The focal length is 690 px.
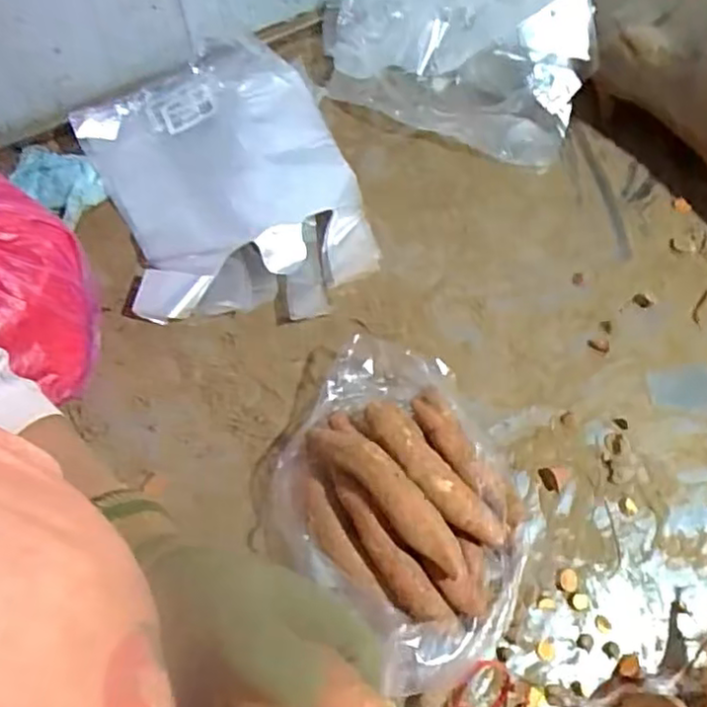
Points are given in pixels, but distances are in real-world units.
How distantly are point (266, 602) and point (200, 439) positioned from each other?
302 mm

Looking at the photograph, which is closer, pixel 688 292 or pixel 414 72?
pixel 688 292

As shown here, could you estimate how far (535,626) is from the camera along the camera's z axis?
55.4cm

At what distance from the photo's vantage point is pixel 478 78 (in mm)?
788

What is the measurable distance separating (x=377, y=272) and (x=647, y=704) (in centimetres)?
44.1

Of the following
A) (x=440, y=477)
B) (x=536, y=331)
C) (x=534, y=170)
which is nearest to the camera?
(x=440, y=477)

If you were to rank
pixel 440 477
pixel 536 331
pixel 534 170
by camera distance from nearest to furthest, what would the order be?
pixel 440 477
pixel 536 331
pixel 534 170

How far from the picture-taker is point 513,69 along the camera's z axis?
768mm

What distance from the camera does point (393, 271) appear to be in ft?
2.33

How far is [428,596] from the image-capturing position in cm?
50.6

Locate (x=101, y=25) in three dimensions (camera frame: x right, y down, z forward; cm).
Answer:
(-25.9, -33.7, 70.6)

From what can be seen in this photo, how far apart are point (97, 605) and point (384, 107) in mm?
631

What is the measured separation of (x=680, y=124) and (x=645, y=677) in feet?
1.88

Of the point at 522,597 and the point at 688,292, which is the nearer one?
the point at 522,597

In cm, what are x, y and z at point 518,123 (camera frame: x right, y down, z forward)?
(19.5, -27.1, 81.2)

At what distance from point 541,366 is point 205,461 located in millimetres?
332

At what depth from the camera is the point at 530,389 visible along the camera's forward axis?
0.66 metres

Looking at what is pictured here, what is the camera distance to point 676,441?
2.066 ft

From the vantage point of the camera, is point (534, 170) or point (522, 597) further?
point (534, 170)

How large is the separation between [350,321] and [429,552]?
247mm

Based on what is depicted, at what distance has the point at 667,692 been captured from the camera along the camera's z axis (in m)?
0.51

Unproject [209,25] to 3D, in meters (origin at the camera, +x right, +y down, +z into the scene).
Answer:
(-0.164, -0.376, 0.787)

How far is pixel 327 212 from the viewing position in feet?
2.30
